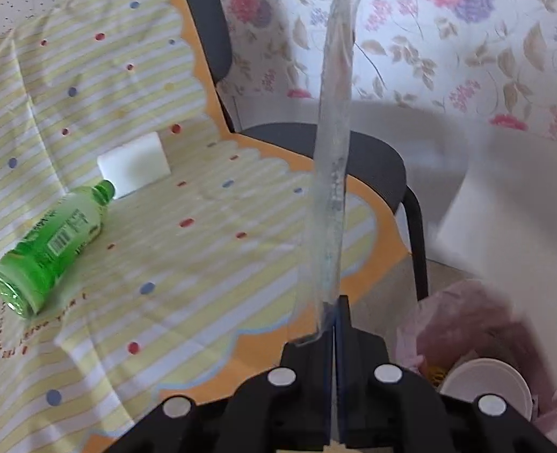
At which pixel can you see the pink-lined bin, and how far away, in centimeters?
(467,326), 43.8 centimeters

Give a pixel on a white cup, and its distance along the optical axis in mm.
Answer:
(485, 385), 370 mm

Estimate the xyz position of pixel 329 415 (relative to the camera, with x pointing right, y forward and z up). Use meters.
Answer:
(0.011, 0.069, -0.045)

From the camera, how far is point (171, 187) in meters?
0.451

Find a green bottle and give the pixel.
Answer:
[53,245]

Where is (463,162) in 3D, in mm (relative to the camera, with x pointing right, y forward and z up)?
(379, 602, 137)

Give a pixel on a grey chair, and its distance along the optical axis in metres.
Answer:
(375, 159), 0.362 metres

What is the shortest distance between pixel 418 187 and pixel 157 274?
628 mm

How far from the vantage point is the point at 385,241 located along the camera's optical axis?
300 millimetres

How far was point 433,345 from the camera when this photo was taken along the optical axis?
0.429 m

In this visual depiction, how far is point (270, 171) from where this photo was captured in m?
0.399

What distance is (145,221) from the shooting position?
1.275ft

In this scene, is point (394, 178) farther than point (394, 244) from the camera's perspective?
Yes

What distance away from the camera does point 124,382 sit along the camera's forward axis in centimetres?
21.7

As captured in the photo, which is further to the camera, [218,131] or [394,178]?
[218,131]

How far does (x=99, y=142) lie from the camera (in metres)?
0.458

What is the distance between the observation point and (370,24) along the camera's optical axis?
55.7cm

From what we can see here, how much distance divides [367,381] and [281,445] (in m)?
0.028

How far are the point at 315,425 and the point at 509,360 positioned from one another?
0.528 meters

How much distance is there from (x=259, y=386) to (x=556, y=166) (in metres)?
0.663

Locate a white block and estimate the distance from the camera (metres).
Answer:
[136,162], 0.458 metres

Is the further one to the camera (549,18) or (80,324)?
(549,18)

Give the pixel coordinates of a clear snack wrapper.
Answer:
[332,138]
